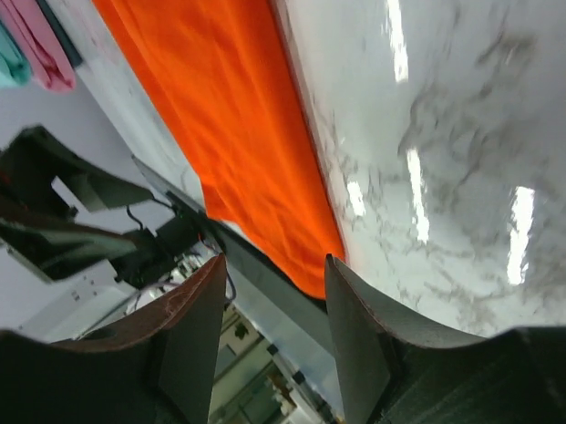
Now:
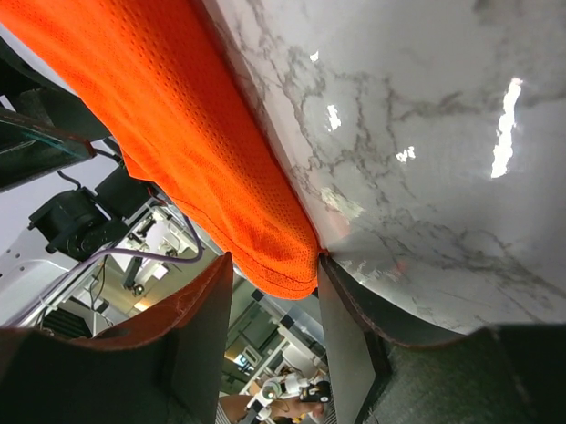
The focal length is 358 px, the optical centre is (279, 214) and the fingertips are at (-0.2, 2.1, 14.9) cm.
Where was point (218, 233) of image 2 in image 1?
[277, 254]
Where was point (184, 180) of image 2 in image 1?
[258, 215]
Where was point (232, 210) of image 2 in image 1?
[289, 235]
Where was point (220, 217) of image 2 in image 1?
[280, 241]
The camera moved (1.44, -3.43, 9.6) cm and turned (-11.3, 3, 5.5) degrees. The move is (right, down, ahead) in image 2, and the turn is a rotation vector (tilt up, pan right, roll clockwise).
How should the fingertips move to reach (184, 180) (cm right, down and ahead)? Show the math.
In image 1: (258, 215)
Lens distortion: small
With the camera's turn undone = (258, 215) rotated by (11.3, -3, -5.5) degrees = (235, 146)
Shift in x = 235 − 184 = 51 px
Pixels from centre = 235 − 279 = -44 px
Depth = (focal length × move right − pixels from centre × move ahead) ÷ shift = (358 × 1.44 − (-44) × 9.6) ÷ 51 = (515.52 − (-422.4)) ÷ 51 = 937.92 ÷ 51 = 18.4 cm
Right of the camera = (x − centre x) × depth ÷ focal length = (184 − 279) × 18.4 ÷ 358 = -4.9 cm
Down from the camera = (y − centre y) × depth ÷ focal length = (180 − 214) × 18.4 ÷ 358 = -1.7 cm
From the fingertips = (right, down, depth) − fingertips = (-4.9, -1.7, 18.4) − (-0.2, 2.1, 14.9) = (-4.7, -3.8, 3.5) cm
Between the fingers? no
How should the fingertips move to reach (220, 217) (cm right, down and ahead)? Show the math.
In image 1: (280, 241)
Lens distortion: small
With the camera's turn undone = (280, 241) rotated by (11.3, -3, -5.5) degrees = (260, 171)
Shift in y = 171 − 217 = -46 px
Pixels from centre = 171 − 214 = -43 px
Depth = (focal length × move down − pixels from centre × move ahead) ÷ shift = (358 × (-3.43) − (-43) × 9.6) ÷ (-46) = (-1227.94 − (-412.8)) ÷ (-46) = -815.14 ÷ (-46) = 17.7 cm
Right of the camera = (x − centre x) × depth ÷ focal length = (220 − 279) × 17.7 ÷ 358 = -2.9 cm
Down from the camera = (y − centre y) × depth ÷ focal length = (217 − 214) × 17.7 ÷ 358 = 0.1 cm
From the fingertips = (right, down, depth) − fingertips = (-2.9, 0.1, 17.7) − (-0.2, 2.1, 14.9) = (-2.7, -2.0, 2.8) cm
Between the fingers? no
